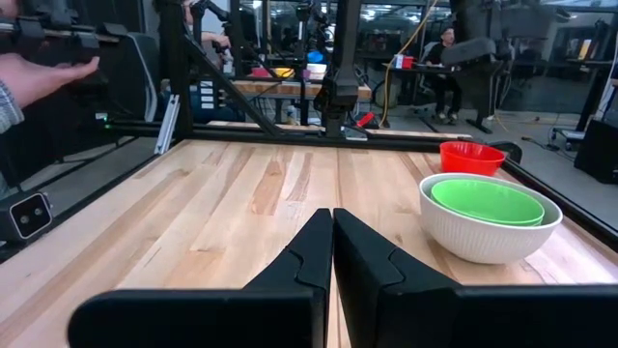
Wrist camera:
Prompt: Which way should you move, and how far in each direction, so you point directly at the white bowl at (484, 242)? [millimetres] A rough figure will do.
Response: 167 mm right, then 120 mm down

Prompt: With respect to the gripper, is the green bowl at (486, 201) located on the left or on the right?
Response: Right

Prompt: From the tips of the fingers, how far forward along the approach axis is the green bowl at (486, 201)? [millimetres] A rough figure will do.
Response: Around 277 mm

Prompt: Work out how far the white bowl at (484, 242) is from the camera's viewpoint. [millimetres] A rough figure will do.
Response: Around 317 mm

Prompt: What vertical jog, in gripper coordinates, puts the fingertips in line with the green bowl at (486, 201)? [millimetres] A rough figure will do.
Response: 121 mm down

